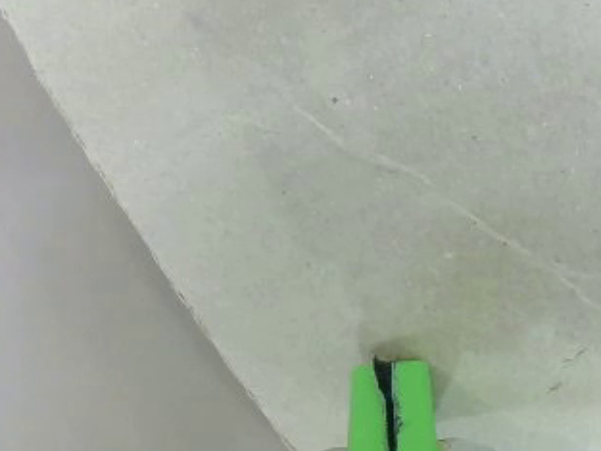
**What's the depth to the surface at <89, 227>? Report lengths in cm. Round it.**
23 centimeters

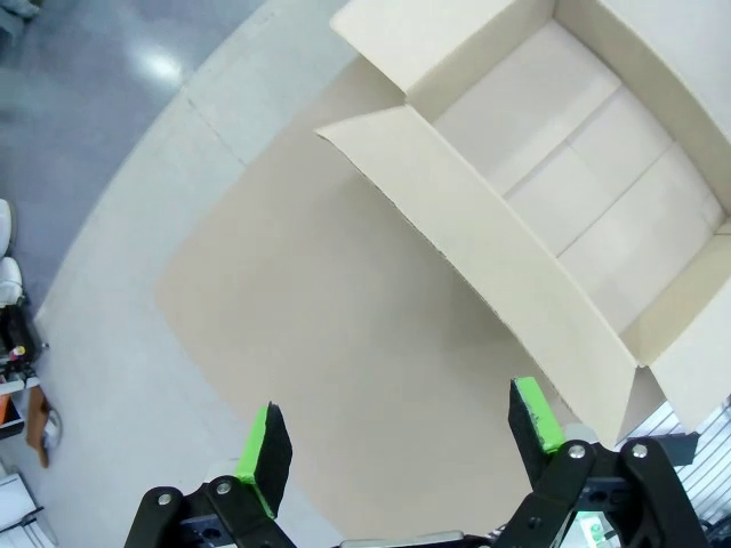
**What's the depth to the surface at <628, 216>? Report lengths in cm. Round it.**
42 centimeters

